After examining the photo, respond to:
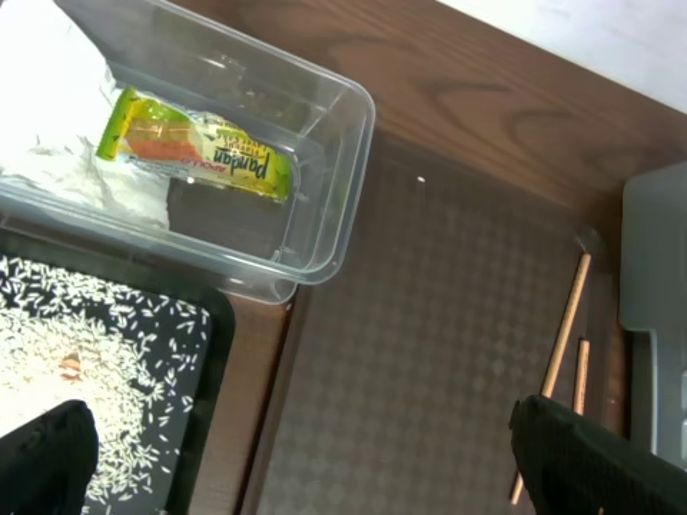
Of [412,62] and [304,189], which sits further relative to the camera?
[412,62]

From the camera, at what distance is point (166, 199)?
317mm

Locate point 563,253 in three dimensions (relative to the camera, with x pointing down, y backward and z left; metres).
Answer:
(-0.003, -0.470, -0.211)

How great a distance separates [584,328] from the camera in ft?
1.505

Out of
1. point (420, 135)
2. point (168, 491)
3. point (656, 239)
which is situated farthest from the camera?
point (656, 239)

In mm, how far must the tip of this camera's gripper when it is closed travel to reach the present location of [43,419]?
47

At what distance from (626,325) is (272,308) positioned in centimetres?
35.2

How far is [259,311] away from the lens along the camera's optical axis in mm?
347

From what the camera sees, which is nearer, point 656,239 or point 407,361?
point 407,361

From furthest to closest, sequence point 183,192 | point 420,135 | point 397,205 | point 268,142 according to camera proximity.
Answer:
point 420,135, point 397,205, point 268,142, point 183,192

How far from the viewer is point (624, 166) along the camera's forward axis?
53.7cm

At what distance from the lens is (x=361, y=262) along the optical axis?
0.387 m

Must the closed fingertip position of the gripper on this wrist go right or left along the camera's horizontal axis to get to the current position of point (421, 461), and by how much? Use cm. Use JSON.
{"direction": "right", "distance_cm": 7.0}

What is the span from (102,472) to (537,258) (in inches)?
15.88

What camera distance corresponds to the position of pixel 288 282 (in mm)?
353

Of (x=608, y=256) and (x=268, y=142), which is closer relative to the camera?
(x=268, y=142)

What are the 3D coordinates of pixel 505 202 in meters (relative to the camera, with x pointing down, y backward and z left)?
(-0.052, -0.454, -0.152)

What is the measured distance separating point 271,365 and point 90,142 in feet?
0.652

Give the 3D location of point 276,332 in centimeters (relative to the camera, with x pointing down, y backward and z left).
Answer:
(5.7, -35.0, 5.1)

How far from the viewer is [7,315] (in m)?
0.283

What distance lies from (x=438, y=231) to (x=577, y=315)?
16.2 cm

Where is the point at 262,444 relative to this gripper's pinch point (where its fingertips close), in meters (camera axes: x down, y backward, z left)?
(0.100, -0.233, 0.049)

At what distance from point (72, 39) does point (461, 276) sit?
13.66 inches

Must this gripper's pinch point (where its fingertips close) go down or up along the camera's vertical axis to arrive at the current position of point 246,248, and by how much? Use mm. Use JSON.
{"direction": "up", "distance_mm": 41}

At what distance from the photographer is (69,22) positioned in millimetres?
274

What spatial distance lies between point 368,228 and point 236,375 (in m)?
0.161

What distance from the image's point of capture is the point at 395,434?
36.8cm
